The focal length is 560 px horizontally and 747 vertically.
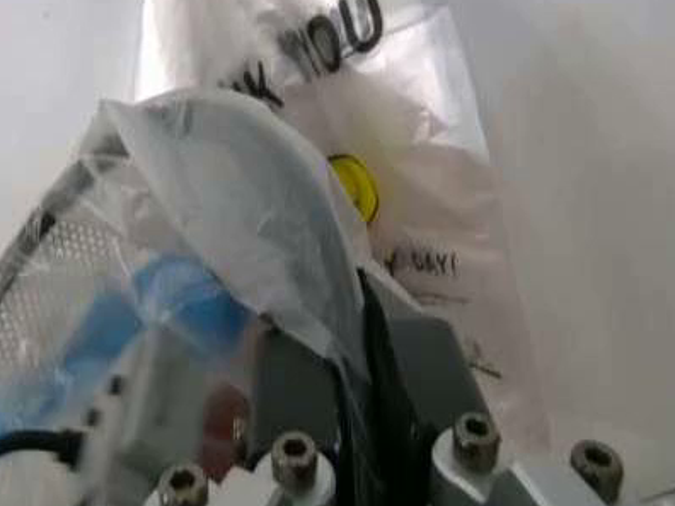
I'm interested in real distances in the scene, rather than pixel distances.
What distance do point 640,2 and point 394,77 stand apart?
182 millimetres

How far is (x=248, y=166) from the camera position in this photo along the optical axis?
13.1 cm

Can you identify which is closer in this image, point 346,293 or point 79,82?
point 346,293

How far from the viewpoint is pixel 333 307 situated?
0.12 metres

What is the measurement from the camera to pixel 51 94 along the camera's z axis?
43.6 cm

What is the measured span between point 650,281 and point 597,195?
0.232 feet

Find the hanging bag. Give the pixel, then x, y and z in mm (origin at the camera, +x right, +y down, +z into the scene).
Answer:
(411,169), at (47, -41, 374)

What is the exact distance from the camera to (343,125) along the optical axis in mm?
408

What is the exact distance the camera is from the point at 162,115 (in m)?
0.14

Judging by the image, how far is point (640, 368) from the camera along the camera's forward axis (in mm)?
472

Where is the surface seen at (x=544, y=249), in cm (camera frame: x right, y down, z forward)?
(16.0, -0.1, 45.1)

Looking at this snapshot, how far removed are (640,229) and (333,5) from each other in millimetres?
267

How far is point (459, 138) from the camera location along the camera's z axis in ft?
1.12

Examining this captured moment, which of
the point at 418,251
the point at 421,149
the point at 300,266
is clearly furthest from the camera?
the point at 418,251

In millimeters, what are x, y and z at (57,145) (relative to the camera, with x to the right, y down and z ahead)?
(-236, -68, 447)

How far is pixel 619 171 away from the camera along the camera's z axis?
43.3 centimetres

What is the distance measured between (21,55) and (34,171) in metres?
0.07

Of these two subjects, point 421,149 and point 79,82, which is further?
point 79,82
